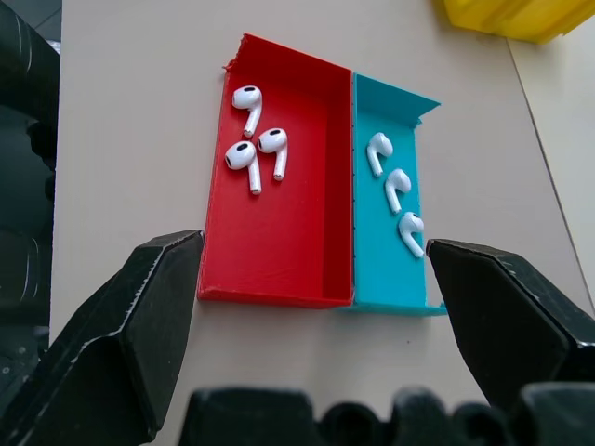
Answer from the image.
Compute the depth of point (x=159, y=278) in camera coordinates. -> Point (x=159, y=278) sits about 7.0 cm away.
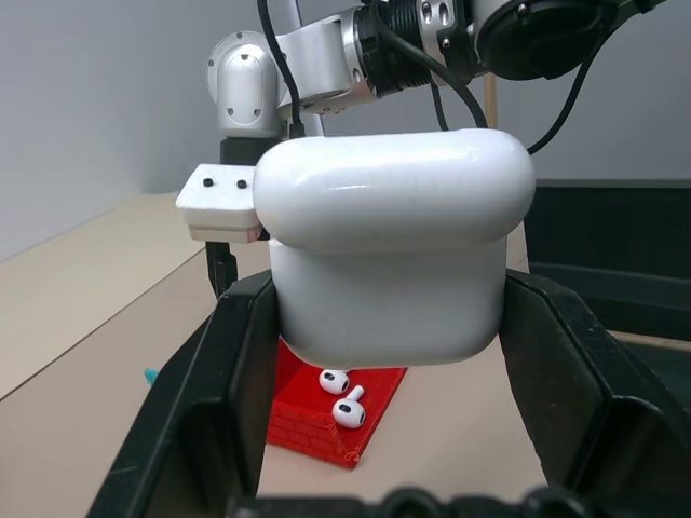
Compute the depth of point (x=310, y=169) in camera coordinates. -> Point (x=310, y=169) sits about 7.2 cm away.
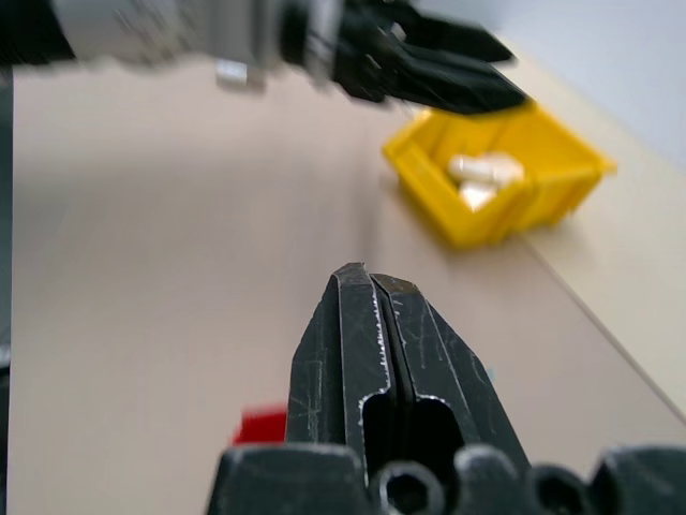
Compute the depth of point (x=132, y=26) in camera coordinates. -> Point (x=132, y=26) sits about 22.3 cm away.
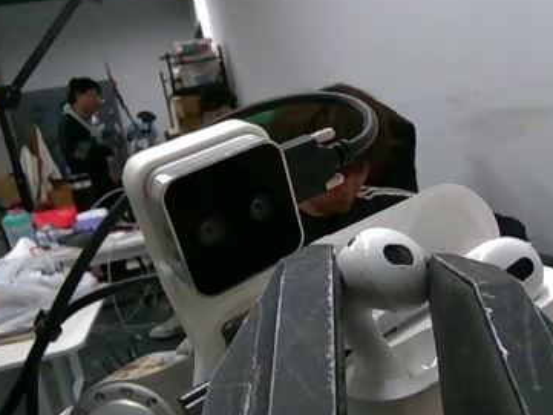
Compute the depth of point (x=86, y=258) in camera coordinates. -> Point (x=86, y=258) sits about 25.4 cm away.
